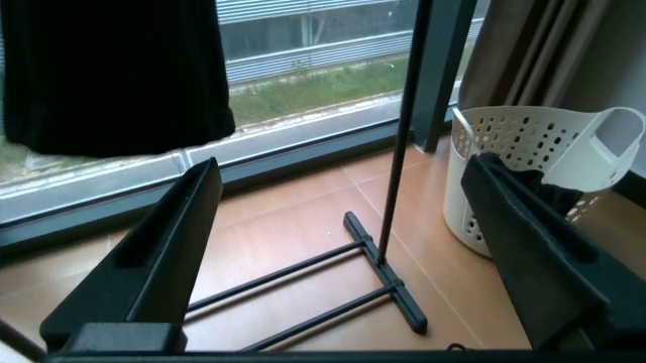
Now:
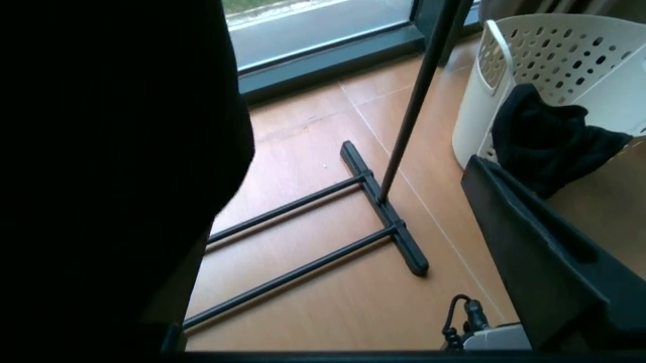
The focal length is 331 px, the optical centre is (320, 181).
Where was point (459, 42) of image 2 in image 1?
[443, 135]
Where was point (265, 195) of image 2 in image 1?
[275, 257]
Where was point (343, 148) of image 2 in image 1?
[346, 218]
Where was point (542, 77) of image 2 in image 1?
[514, 156]
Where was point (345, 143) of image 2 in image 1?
[347, 213]
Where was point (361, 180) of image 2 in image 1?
[362, 245]
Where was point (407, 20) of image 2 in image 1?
[399, 117]
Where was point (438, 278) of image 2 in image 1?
[437, 335]
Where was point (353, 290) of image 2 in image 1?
[356, 346]
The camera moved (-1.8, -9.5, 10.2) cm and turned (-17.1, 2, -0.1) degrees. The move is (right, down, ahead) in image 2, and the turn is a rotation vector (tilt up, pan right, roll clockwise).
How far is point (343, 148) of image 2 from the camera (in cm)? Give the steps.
In image 1: (346, 218)
Lens distortion: small
With the camera's turn undone = (346, 218) rotated by (17.1, -2, 0.1) degrees = (335, 118)
Parallax in y = 118 - 148 = -30 px
Pixels from centre = 118 - 181 = -63 px
Depth = (focal length · move down - pixels from centre · move ahead) / parallax = (331 · (-9.5) - (-63) · 10.2) / (-30) = (-3144.5 - (-642.6)) / (-30) = -2501.9 / (-30) = 83.4 cm
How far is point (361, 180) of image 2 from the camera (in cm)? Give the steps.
In image 1: (362, 245)
Lens distortion: small
With the camera's turn undone = (362, 245) rotated by (17.1, -2, 0.1) degrees = (350, 145)
Parallax in y = 145 - 180 = -35 px
Pixels from centre = 145 - 181 = -36 px
Depth = (focal length · move down - pixels from centre · move ahead) / parallax = (331 · (-9.5) - (-36) · 10.2) / (-35) = (-3144.5 - (-367.2)) / (-35) = -2777.3 / (-35) = 79.4 cm
